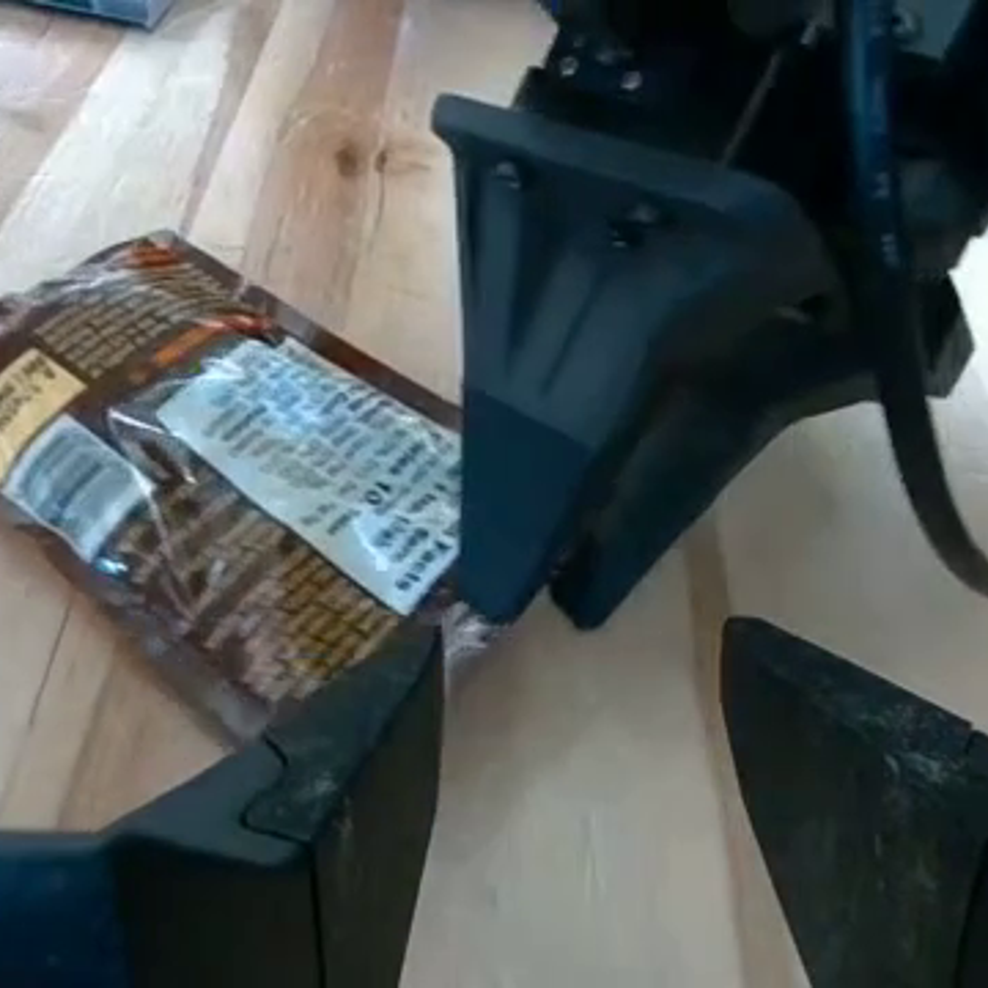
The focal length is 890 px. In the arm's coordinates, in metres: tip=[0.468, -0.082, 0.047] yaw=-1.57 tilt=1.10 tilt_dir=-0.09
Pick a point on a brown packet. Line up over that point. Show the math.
Brown packet: pixel (220, 465)
Spot straight below the gripper: (497, 827)
Offset right in the image ≈ -0.056 m
Offset up in the image ≈ 0.060 m
Image right, in the arm's axes = (cos(yaw), sin(yaw)) = (cos(-1.57), sin(-1.57)) = (0.001, -1.000)
Image up, in the arm's axes = (-sin(yaw), cos(yaw)) = (1.000, 0.001)
Move = offset right · image right + offset up · image up = -0.056 · (0.001, -1.000) + 0.060 · (1.000, 0.001) = (0.060, 0.056) m
Goal = tip + move = (0.468, -0.082) + (0.060, 0.056) = (0.528, -0.026) m
Length of the move = √(0.060² + 0.056²) = 0.082 m
Lined up already (within 0.02 m)? 0.082 ≥ 0.02, so no
